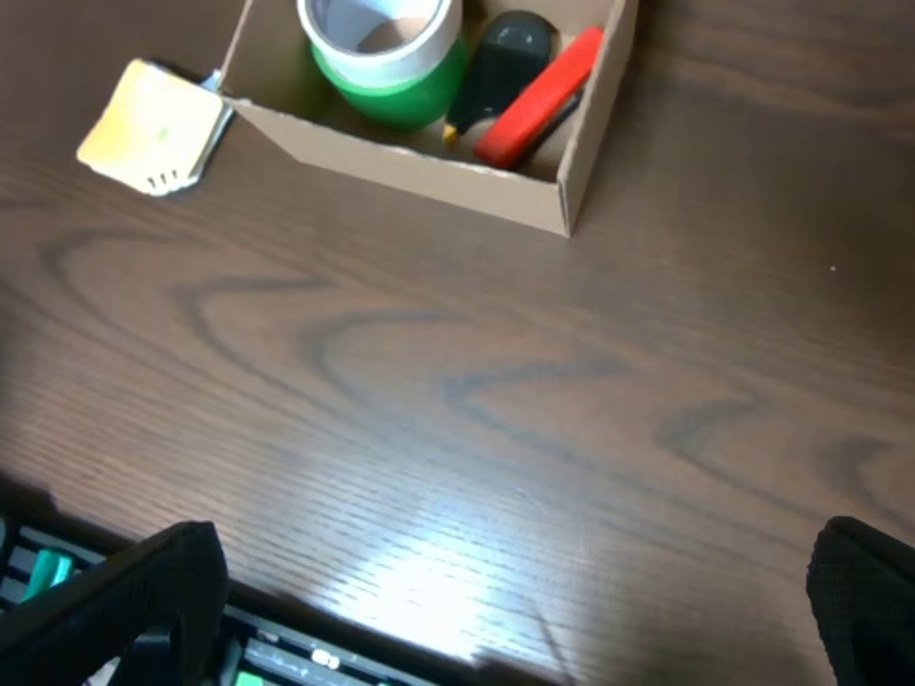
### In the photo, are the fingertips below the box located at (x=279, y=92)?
yes

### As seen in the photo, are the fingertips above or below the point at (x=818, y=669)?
above

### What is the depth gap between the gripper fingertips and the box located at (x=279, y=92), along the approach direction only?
12.5 inches

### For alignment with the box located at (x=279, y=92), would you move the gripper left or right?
left

